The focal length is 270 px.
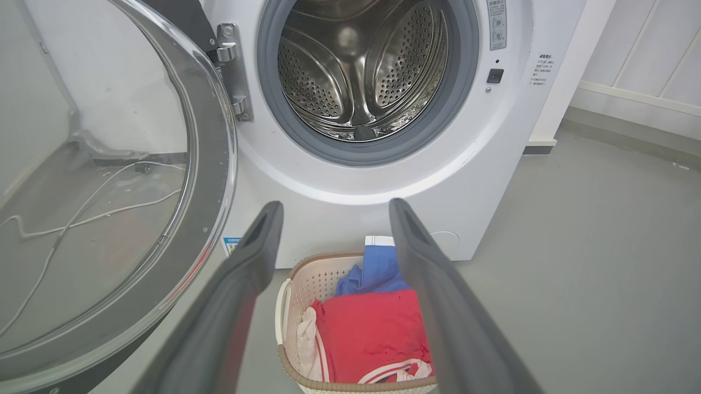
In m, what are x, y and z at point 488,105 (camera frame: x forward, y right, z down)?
(0.459, 0.242, -0.144)

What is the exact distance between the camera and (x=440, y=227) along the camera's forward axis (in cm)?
60.6

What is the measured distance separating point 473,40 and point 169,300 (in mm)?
522

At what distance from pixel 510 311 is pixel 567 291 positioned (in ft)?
0.606

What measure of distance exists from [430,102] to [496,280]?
497 mm

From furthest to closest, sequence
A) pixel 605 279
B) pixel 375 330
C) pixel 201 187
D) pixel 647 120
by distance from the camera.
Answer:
pixel 647 120 > pixel 605 279 > pixel 375 330 > pixel 201 187

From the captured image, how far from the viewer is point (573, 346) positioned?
54.9 cm

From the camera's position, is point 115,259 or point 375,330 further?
point 375,330

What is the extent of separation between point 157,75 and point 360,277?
1.392ft

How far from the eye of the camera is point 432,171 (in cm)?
53.2

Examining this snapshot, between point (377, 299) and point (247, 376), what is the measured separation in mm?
287

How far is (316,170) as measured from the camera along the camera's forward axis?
20.34 inches

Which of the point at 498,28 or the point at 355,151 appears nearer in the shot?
the point at 498,28

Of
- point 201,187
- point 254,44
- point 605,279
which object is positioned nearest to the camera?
point 201,187

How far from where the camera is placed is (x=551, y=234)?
81.5 cm

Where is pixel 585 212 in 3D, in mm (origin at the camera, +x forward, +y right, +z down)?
(895, 815, 80)

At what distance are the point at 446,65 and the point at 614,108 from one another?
5.711 feet

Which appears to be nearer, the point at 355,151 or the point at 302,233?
the point at 355,151

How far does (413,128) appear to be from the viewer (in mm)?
503

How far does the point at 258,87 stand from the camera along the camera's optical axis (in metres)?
0.423

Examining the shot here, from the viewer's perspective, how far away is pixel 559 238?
31.51 inches

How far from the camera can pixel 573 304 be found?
2.060 feet

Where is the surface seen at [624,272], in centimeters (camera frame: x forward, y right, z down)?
(69.7, 75.9, 22.9)
